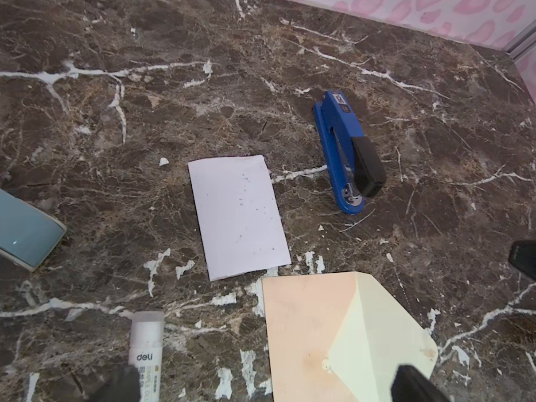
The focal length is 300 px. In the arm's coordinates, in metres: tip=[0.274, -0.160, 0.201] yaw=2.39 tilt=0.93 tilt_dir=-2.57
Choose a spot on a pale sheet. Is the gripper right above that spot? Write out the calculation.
Pale sheet: pixel (238, 216)
Going straight down, the gripper lands at: (192, 367)
Gap right in the image ≈ 0.032 m
Gap up in the image ≈ 0.134 m
Image right, in the arm's axes = (cos(yaw), sin(yaw)) = (cos(2.39), sin(2.39)) = (-0.731, 0.683)
Image up, in the arm's axes = (-sin(yaw), cos(yaw)) = (-0.683, -0.731)
Move = gap right × image right + gap up × image up = 0.032 × (-0.731, 0.683) + 0.134 × (-0.683, -0.731) = (-0.115, -0.076) m
Goal = tip + move = (0.274, -0.160) + (-0.115, -0.076) = (0.159, -0.236) m
Distance to move = √((-0.115)² + (-0.076)²) = 0.138 m
Lined up (within 0.02 m)? 0.138 ≥ 0.02, so no
